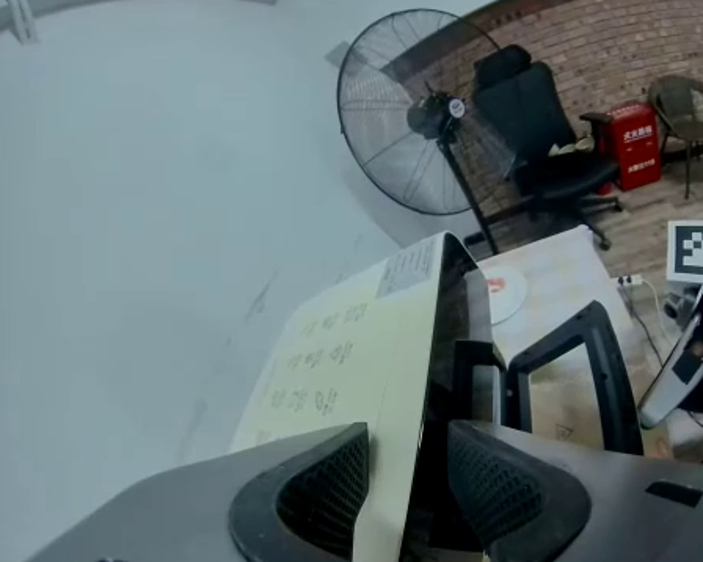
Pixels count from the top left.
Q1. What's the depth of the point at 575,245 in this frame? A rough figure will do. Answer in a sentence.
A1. From where the picture was taken, the point at 575,245 is about 14 inches away.

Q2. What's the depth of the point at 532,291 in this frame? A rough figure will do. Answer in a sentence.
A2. From where the picture was taken, the point at 532,291 is about 14 inches away.

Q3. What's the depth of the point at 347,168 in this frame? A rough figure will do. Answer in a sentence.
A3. From where the picture was taken, the point at 347,168 is about 35 inches away.

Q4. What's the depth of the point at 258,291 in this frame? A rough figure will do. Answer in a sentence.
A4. From where the picture was taken, the point at 258,291 is about 20 inches away.

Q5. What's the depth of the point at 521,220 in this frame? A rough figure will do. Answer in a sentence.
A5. From where the picture was taken, the point at 521,220 is about 56 inches away.

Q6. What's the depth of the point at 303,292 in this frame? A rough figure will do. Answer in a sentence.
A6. From where the picture was taken, the point at 303,292 is about 23 inches away.

